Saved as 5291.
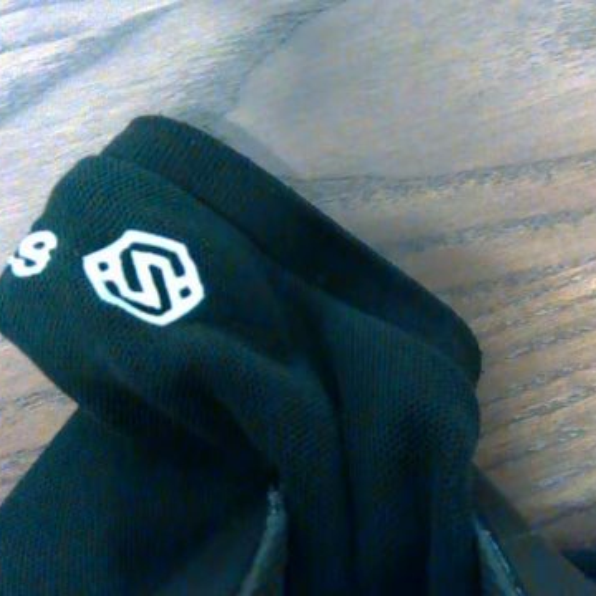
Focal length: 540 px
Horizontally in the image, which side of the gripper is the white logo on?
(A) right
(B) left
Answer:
(B) left
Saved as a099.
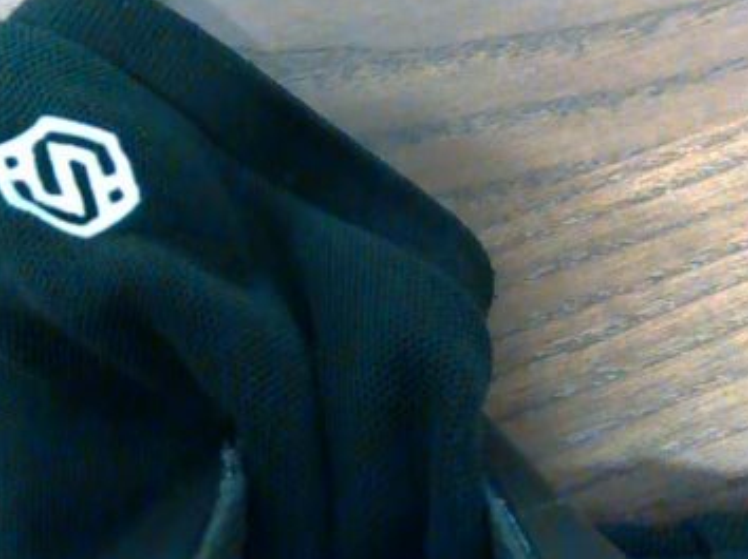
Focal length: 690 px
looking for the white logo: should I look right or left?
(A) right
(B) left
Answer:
(B) left
